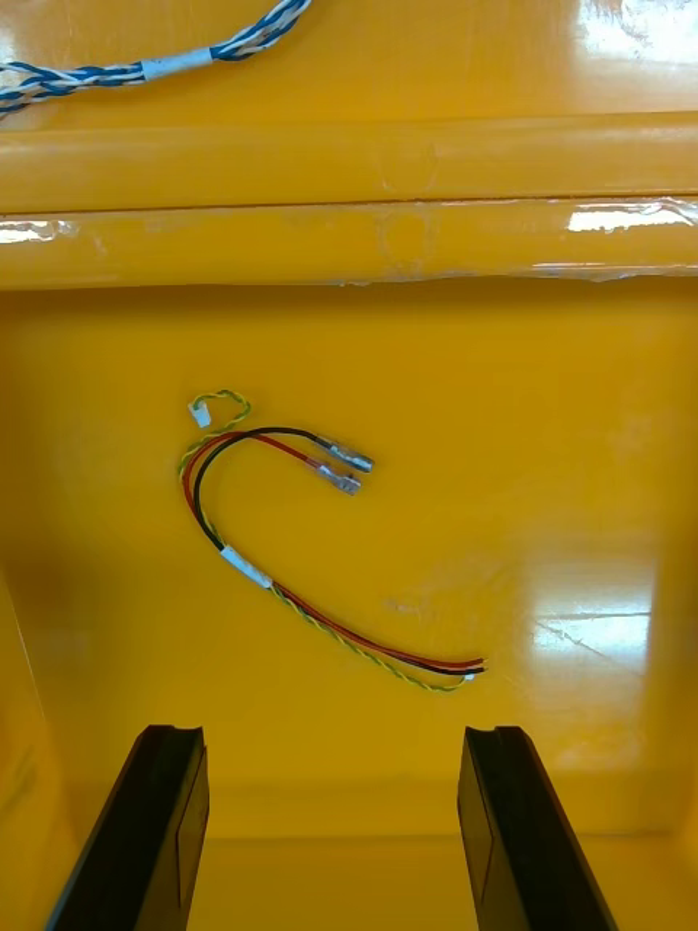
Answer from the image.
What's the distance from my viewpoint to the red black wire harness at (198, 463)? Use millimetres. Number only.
209
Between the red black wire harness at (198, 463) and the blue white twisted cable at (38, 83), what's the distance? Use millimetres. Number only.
122
